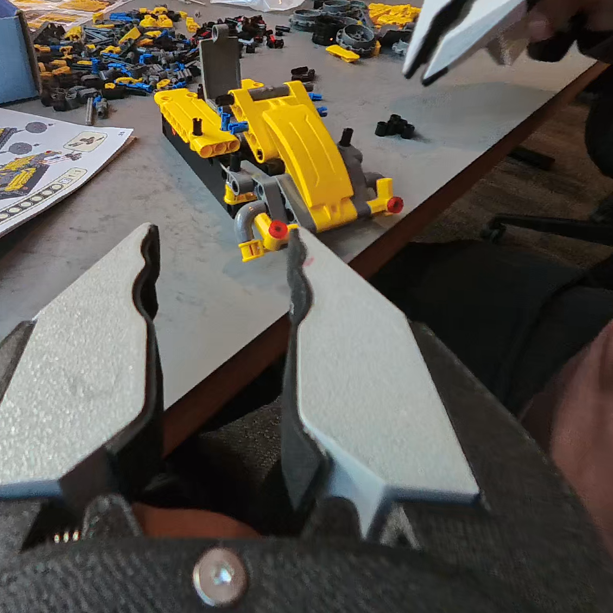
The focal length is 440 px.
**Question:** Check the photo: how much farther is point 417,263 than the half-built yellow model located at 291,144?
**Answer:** 19.6cm

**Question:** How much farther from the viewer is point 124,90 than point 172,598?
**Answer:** 25.4cm

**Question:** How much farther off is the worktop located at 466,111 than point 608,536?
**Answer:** 17.9cm

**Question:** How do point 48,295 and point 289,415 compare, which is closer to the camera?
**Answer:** point 289,415

